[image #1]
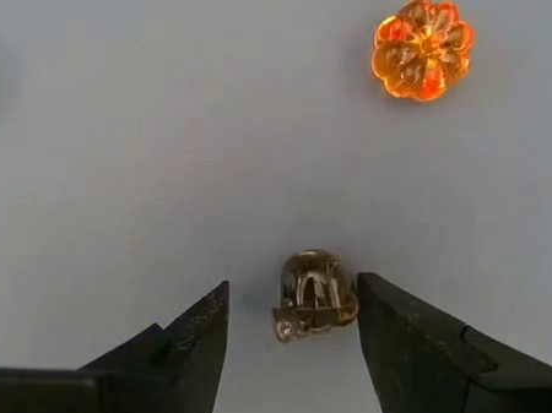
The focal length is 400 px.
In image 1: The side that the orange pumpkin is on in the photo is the right.
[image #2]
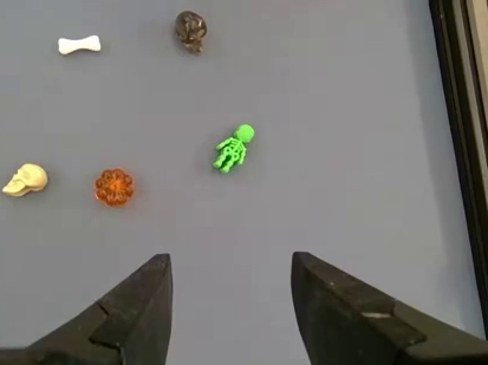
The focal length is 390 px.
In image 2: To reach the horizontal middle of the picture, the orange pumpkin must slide right.
